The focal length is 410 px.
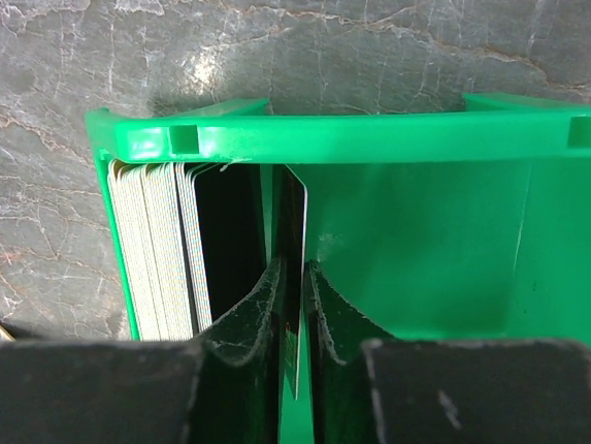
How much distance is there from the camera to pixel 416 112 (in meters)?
0.165

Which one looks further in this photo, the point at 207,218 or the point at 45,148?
the point at 45,148

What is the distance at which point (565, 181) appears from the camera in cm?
13.8

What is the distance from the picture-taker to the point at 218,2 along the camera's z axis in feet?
0.513

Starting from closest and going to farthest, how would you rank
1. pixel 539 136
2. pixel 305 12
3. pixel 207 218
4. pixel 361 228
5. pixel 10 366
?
pixel 10 366 < pixel 539 136 < pixel 207 218 < pixel 305 12 < pixel 361 228

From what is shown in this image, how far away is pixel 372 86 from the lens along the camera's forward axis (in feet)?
0.527

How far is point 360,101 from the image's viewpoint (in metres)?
0.163

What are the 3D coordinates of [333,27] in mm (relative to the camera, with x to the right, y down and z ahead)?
(15, -75, 155)

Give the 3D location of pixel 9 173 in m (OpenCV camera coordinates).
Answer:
(-0.137, -0.023, 0.194)

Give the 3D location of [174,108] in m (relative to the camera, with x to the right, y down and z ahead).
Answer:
(-0.052, -0.048, 0.173)

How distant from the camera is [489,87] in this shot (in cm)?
15.6

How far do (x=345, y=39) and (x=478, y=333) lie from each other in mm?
146

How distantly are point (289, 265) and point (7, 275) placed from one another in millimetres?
167

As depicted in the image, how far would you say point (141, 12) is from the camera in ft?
0.528

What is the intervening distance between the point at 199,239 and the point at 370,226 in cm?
8.0

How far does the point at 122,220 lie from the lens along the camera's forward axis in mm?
133

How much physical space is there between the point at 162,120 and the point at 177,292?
6.4 centimetres

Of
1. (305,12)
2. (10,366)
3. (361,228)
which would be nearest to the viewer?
(10,366)

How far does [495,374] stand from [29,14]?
0.209 m

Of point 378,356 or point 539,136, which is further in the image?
point 539,136

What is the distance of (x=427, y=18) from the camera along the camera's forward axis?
0.492 feet

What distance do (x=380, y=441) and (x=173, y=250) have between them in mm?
111

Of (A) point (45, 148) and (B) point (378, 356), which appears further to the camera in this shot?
(A) point (45, 148)
